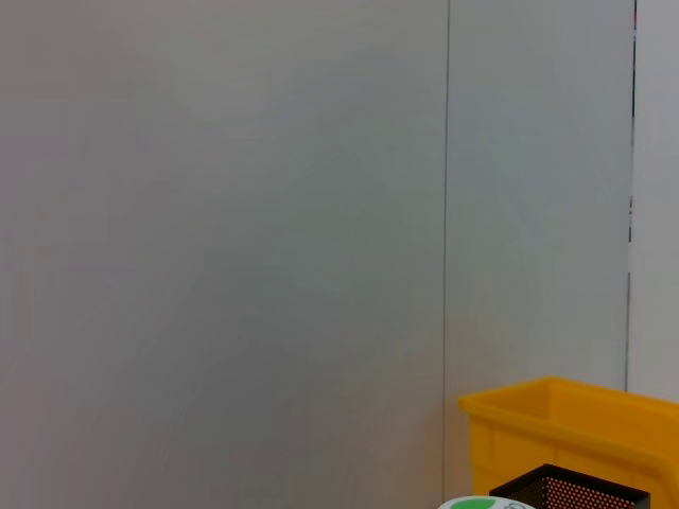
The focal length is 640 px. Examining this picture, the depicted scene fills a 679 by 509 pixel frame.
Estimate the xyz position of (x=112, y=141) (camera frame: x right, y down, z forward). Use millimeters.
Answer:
(-135, -71, 401)

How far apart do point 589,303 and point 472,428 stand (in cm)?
32.5

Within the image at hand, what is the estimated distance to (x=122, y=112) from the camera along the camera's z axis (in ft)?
1.32

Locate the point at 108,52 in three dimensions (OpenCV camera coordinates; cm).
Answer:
(-13.6, -12.4, 39.6)

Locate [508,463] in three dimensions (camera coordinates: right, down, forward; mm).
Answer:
(147, 173, 545)

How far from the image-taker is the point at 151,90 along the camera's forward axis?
414 millimetres

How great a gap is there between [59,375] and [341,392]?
225mm

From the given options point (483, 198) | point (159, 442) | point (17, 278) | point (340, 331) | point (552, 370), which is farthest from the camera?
point (552, 370)

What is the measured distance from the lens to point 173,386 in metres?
0.44

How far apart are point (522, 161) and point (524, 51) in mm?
113

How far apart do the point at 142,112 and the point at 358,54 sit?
0.635 ft

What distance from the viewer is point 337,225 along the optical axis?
520 mm

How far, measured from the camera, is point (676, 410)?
0.56m

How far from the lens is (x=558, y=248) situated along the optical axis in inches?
29.53

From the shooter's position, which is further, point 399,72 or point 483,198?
point 483,198

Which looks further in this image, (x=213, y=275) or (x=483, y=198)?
(x=483, y=198)

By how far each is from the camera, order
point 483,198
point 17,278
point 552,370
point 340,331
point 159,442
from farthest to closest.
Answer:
point 552,370, point 483,198, point 340,331, point 159,442, point 17,278

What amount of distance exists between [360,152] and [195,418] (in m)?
0.24

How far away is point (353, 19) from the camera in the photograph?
1.702ft

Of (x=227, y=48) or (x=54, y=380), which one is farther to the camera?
(x=227, y=48)

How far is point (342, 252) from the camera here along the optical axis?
0.52m

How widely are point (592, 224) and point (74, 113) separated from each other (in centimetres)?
63.3

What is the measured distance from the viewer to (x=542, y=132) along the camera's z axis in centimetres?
71.0
